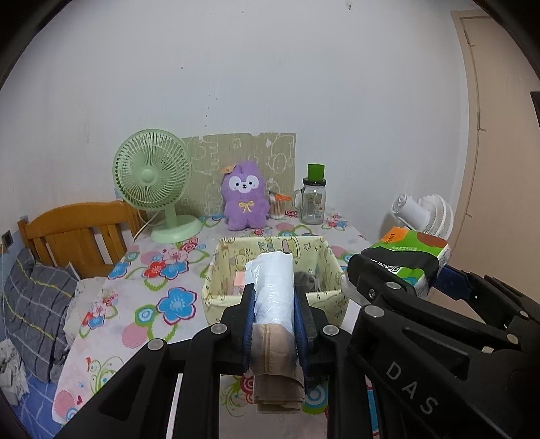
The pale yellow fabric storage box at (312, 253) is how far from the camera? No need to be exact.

about 0.38 m

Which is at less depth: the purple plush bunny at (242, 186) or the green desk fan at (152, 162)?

the green desk fan

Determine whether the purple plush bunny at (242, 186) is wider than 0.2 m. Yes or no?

no

